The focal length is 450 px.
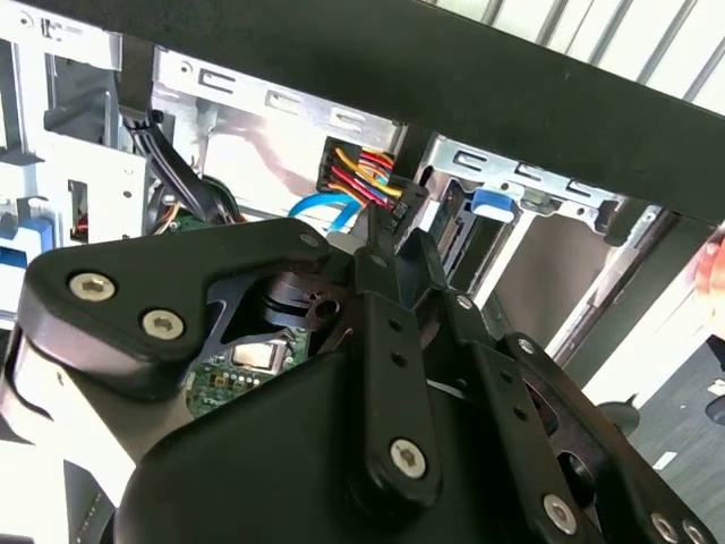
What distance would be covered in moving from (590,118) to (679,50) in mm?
227

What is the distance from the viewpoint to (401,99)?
0.146m

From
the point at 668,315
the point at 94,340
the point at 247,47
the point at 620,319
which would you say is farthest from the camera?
the point at 668,315

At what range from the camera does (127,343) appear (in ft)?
0.222

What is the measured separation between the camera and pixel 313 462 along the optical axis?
2.69 inches

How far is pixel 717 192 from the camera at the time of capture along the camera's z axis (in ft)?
0.541

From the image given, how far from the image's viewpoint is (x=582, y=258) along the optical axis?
23.8 cm

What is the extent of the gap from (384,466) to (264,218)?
0.311 metres

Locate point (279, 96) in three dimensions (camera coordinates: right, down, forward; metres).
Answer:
(-0.027, -0.057, 0.148)

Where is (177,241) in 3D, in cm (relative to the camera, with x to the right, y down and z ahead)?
(-3.8, -0.5, 9.3)

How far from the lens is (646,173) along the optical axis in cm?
16.1

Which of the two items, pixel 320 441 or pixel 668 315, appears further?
pixel 668 315

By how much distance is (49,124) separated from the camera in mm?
160

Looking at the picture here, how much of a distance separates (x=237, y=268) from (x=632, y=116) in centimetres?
14.0

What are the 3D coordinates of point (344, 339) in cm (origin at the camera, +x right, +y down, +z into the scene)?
(-0.4, 1.6, 10.0)

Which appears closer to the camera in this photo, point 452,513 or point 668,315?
point 452,513

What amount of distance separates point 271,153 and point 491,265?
19.7 centimetres

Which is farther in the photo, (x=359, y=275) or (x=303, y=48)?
(x=303, y=48)

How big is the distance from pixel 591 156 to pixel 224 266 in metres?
0.133

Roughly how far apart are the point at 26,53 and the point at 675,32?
0.363 metres

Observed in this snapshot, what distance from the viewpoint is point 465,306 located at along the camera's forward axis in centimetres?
13.2

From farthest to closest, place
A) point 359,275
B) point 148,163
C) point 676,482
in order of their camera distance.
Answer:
point 676,482, point 148,163, point 359,275

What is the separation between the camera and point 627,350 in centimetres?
45.1
